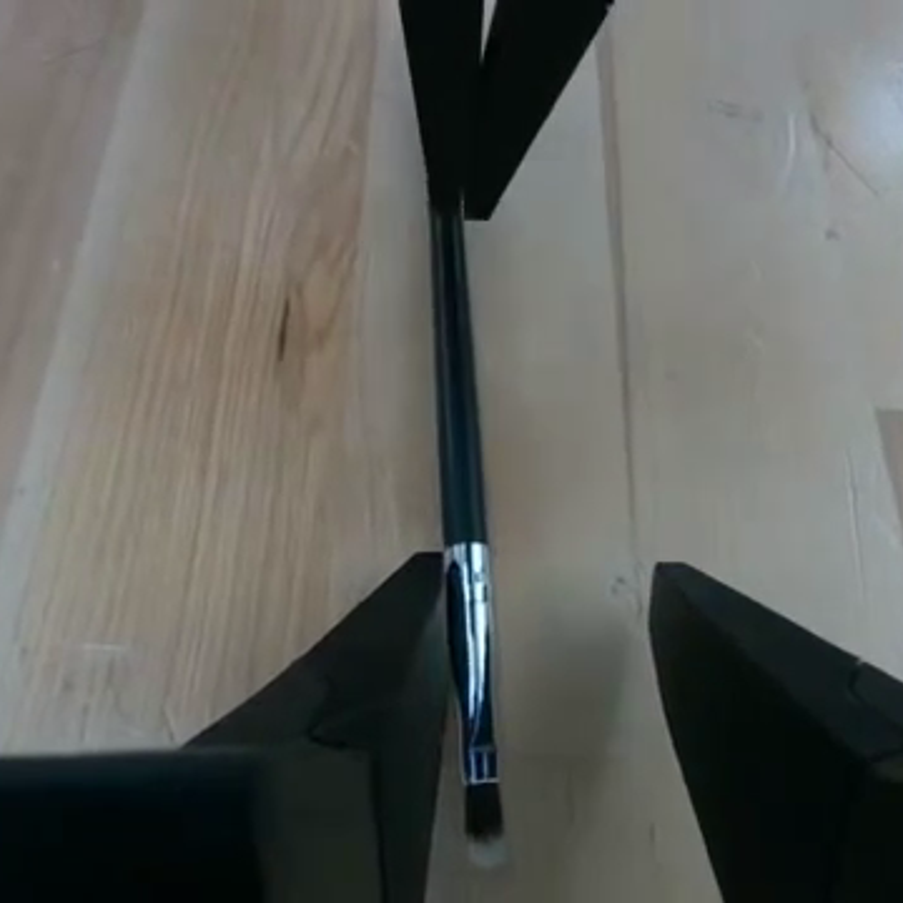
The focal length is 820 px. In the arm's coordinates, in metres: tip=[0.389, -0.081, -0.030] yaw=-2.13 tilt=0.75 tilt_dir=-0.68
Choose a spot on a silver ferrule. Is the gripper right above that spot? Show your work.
Silver ferrule: pixel (470, 588)
Going straight down, the gripper lands at: (564, 600)
Error right in the picture: about -0.014 m
Error up in the picture: about -0.004 m
Picture right, in the arm's axes = (cos(yaw), sin(yaw)) = (cos(-2.13), sin(-2.13)) = (-0.531, -0.848)
Picture up, in the arm's axes = (-sin(yaw), cos(yaw)) = (0.848, -0.531)
Move = error right * picture right + error up * picture up = -0.014 * (-0.531, -0.848) + (-0.004) * (0.848, -0.531) = (0.004, 0.014) m
Target = tip + move = (0.389, -0.081) + (0.004, 0.014) = (0.393, -0.067) m
Length of the move = sqrt(0.004^2 + 0.014^2) = 0.015 m
Lined up (within 0.02 m)? 0.015 < 0.02, so yes
